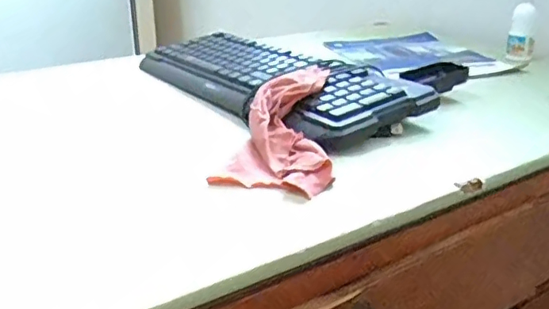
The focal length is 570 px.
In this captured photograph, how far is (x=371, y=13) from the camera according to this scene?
4.862 feet

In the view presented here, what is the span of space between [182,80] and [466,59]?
0.473 m

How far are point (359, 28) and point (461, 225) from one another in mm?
1105

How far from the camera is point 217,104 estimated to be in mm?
653

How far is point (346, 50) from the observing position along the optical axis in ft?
3.146

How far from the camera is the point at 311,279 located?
41.4 cm

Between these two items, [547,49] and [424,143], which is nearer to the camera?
[424,143]

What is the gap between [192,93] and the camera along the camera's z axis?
69.1 cm

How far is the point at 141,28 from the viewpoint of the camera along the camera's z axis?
74.77 inches

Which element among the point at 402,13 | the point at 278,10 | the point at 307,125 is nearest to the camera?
the point at 307,125

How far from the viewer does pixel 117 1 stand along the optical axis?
183.9 centimetres

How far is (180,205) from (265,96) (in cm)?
16.3

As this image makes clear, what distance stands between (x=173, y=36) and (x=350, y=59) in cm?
126.5

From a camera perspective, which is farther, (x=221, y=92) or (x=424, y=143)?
(x=221, y=92)

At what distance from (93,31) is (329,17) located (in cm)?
78.7

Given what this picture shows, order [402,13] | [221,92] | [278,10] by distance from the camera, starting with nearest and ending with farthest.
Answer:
[221,92], [402,13], [278,10]

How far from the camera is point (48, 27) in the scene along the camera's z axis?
1797mm

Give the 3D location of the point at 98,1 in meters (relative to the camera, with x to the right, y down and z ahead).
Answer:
(-0.564, -0.491, 1.823)

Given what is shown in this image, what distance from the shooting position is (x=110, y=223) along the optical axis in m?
0.461

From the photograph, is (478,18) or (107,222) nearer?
(107,222)

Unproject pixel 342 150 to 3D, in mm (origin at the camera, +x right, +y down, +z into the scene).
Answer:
(65, -3, 548)

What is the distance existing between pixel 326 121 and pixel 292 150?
0.048 m

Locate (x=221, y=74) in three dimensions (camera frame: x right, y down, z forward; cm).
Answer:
(-6.5, -9.8, 69.9)
